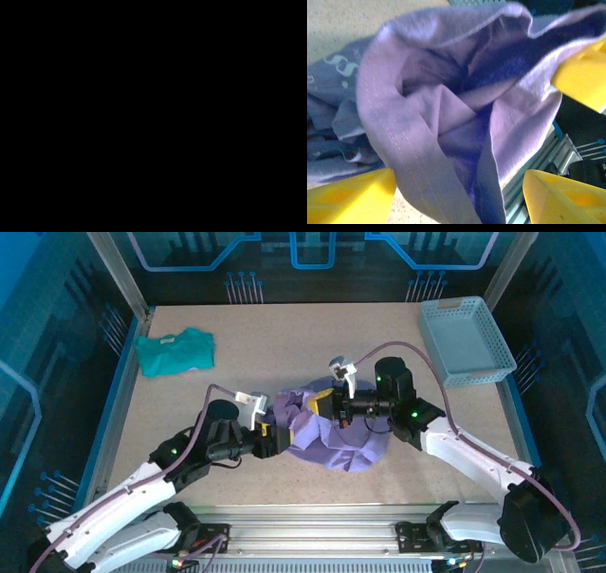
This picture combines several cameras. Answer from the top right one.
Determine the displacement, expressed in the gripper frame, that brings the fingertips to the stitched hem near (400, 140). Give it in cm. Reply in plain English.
From the current fingertip position, the stitched hem near (400, 140) is reached by moving 2.9 cm to the left, 1.9 cm up and 0.6 cm forward.
